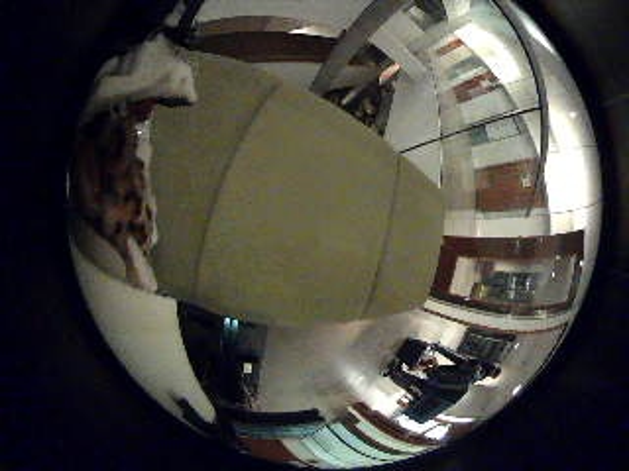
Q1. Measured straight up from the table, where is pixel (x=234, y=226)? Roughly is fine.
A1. 0 cm

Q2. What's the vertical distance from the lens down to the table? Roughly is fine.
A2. 39 cm

